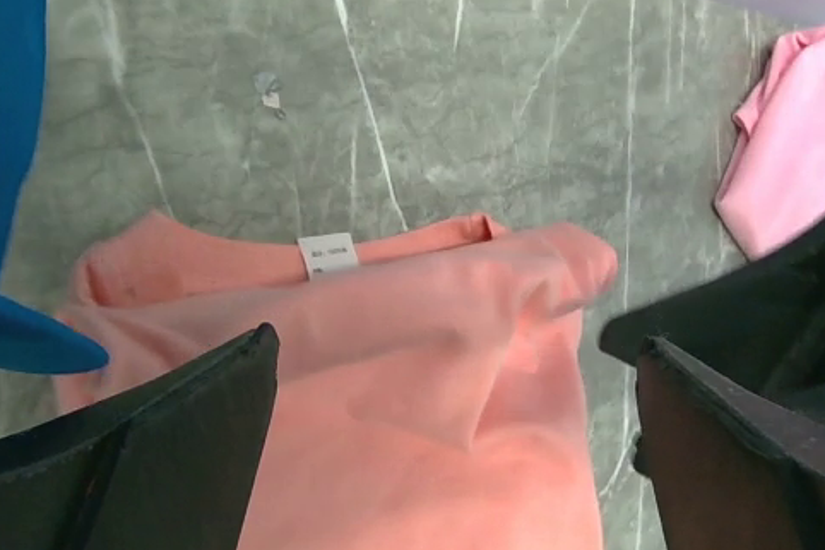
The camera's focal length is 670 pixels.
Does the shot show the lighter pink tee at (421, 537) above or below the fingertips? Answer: Below
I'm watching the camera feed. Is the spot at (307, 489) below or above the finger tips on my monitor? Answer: Below
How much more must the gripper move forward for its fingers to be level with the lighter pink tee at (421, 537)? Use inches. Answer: 0.3 in
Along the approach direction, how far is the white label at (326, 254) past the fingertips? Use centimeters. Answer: 10.5 cm
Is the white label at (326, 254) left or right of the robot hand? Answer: Left
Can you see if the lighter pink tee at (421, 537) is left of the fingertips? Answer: Yes
